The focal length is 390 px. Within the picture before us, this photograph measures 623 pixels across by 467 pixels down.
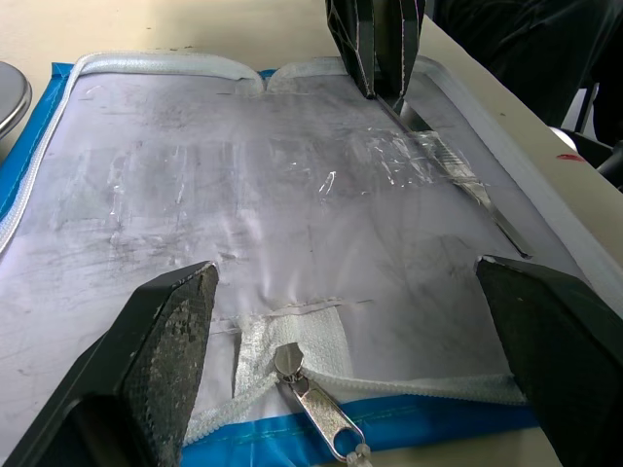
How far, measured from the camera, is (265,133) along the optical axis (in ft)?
0.479

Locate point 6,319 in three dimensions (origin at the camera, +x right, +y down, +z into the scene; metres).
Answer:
(-0.075, 0.021, 0.092)

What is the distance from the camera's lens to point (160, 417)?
6.1 cm

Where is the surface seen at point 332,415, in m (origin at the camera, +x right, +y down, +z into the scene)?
(0.004, 0.038, 0.079)

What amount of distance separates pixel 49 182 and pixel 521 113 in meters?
0.190

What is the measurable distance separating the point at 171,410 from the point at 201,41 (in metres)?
0.219

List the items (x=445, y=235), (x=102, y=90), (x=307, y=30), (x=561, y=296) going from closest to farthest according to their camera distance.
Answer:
(x=561, y=296) < (x=445, y=235) < (x=102, y=90) < (x=307, y=30)

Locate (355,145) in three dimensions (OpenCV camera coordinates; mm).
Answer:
(16, -32, 141)

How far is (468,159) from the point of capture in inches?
5.43

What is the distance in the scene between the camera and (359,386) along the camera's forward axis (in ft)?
0.270

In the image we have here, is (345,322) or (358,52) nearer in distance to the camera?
(345,322)

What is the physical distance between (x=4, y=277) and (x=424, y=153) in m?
0.135

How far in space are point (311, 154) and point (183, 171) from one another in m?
0.045

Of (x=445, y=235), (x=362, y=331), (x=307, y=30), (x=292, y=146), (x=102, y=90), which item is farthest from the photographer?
(x=307, y=30)

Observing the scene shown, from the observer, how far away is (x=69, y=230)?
0.365 feet

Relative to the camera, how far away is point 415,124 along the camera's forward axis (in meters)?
0.152

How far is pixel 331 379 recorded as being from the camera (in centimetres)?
8.4

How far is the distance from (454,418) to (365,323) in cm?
2.8

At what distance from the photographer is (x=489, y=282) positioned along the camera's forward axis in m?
0.093

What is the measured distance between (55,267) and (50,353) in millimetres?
26

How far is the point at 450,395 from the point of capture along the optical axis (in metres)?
0.082

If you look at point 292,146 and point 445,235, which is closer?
point 445,235

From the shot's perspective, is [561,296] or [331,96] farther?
[331,96]
